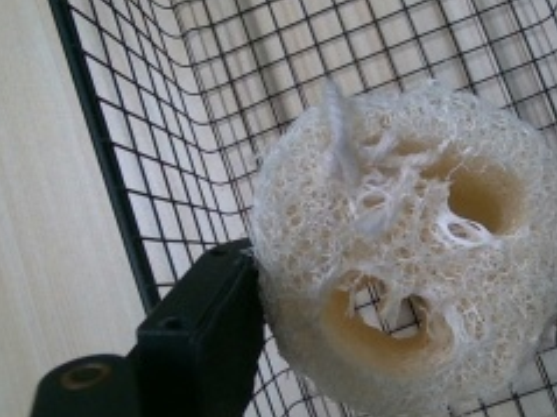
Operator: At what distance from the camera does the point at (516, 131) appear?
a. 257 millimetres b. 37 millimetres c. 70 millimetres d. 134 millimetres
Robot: c
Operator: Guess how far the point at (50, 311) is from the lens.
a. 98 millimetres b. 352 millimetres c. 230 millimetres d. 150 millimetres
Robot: c
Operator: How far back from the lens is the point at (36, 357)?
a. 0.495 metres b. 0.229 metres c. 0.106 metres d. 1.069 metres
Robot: b
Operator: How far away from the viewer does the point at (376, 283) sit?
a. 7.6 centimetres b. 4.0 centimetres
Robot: a
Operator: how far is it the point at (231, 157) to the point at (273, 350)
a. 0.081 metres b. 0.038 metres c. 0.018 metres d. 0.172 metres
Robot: a
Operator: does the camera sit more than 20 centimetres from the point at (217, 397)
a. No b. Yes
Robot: a
